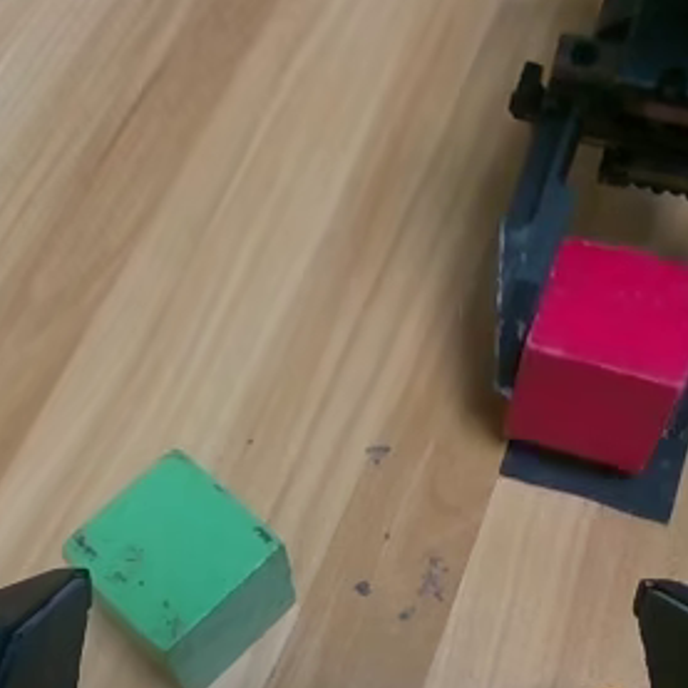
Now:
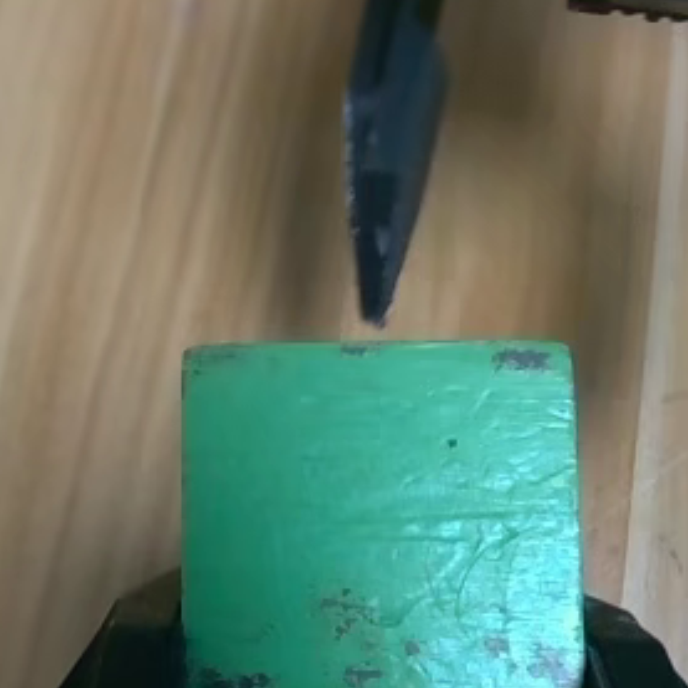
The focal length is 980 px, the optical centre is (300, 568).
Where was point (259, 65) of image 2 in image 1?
[557, 24]
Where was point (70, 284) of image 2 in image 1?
[397, 147]
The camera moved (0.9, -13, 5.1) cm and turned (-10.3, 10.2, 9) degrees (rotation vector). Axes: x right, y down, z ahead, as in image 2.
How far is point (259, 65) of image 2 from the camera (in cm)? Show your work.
Same point in image 1: (557, 24)
Lens distortion: too large to triangulate
Estimated depth ≈ 27.3 cm
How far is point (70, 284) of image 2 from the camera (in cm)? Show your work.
Same point in image 1: (397, 147)
Lens distortion: small
Corrected for the turn = (397, 147) rotated by (10.3, -10.2, -9) degrees = (134, -81)
Disparity in y = -81 - 284 = -365 px
Pixels from centre = -81 - 568 = -649 px
Depth = (focal length * move down - pixels from centre * move ahead) / disparity = (980 * (-13) - (-649) * 5.1) / (-365) = (-12740 - (-3309.9)) / (-365) = -9430.1 / (-365) = 25.8 cm
